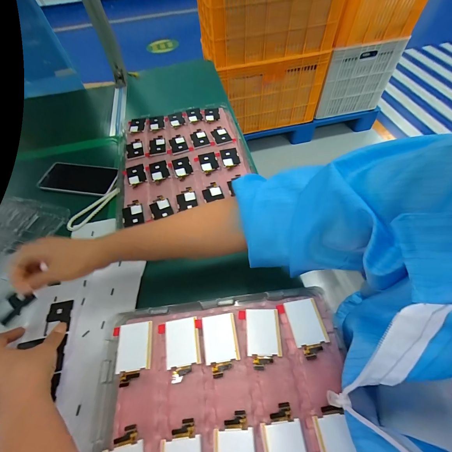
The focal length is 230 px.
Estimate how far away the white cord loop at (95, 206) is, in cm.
44.3
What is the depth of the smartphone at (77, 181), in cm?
48.5
